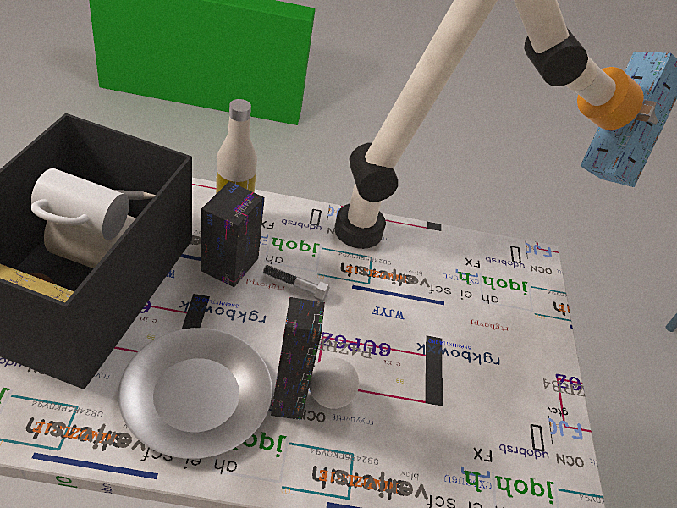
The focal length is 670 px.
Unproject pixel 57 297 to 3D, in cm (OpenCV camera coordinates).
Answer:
(-34.7, 5.4, 82.9)

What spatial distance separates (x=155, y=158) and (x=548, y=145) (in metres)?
2.179

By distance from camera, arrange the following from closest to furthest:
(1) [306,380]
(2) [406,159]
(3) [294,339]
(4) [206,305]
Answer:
(3) [294,339], (1) [306,380], (4) [206,305], (2) [406,159]

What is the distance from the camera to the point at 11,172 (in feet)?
2.903

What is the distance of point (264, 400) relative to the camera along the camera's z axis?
34.28 inches

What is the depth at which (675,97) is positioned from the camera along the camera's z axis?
3.443 feet

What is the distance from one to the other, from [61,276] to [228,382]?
0.301 m

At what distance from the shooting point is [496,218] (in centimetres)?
241.8

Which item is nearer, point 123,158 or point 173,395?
point 173,395

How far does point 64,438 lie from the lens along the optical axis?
81.1cm

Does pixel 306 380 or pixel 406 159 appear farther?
pixel 406 159

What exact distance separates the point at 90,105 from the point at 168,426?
196.5 cm

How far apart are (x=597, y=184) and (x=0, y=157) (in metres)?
2.199

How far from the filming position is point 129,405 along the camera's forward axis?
838mm

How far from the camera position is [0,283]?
74.8 centimetres

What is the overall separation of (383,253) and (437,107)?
188.8 centimetres

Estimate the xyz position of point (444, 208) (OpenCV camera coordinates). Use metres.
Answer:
(0.382, -0.163, 2.408)

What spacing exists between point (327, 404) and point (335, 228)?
0.349 m

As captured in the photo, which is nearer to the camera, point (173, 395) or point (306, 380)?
point (306, 380)

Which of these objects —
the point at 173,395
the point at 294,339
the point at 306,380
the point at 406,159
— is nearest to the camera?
the point at 294,339

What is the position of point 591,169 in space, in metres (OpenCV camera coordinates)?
(0.406, -0.135, 1.075)

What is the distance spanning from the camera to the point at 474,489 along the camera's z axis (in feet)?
2.782

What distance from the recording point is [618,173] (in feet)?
3.396
